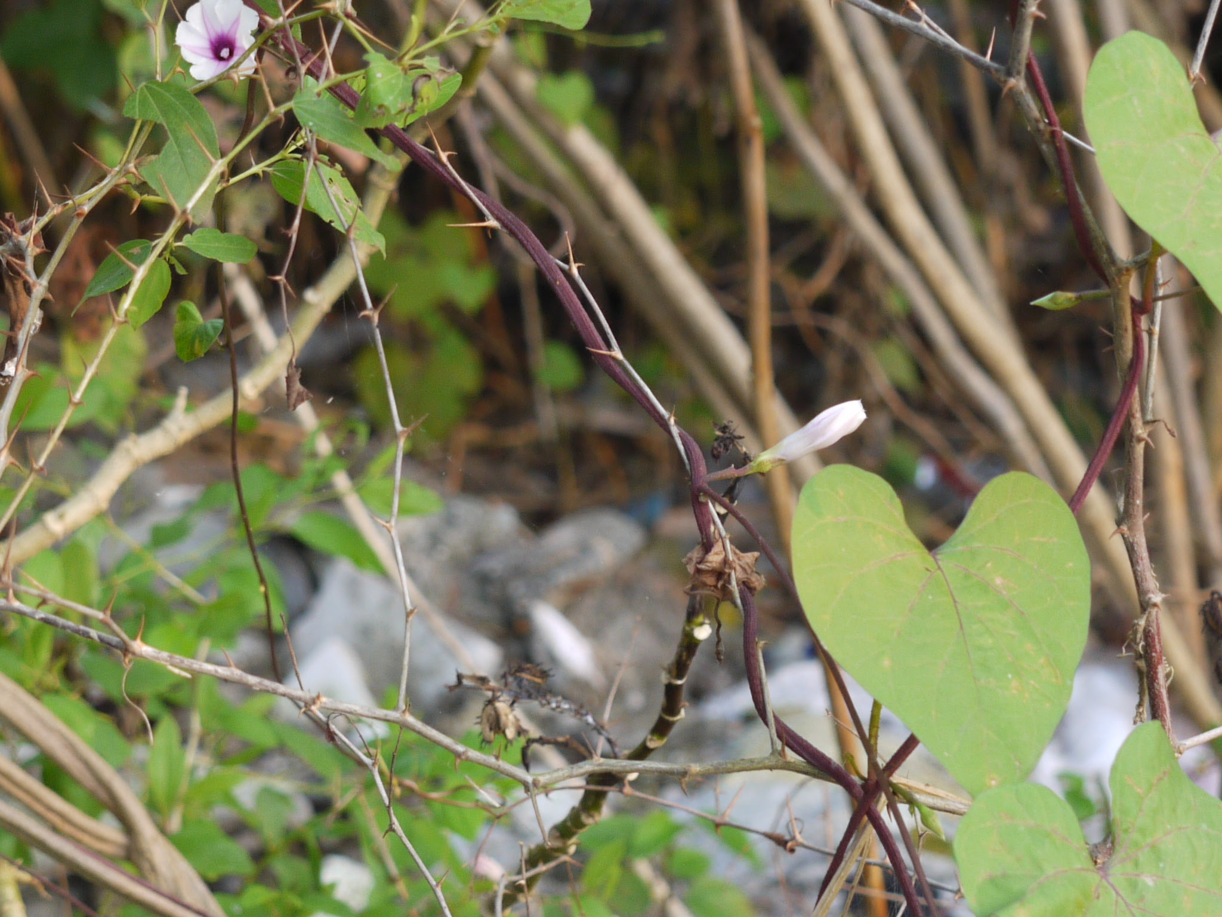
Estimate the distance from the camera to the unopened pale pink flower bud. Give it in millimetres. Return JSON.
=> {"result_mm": 410}
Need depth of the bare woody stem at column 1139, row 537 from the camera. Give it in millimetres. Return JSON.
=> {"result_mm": 429}
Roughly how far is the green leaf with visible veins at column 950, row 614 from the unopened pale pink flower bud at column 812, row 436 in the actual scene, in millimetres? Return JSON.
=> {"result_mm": 65}
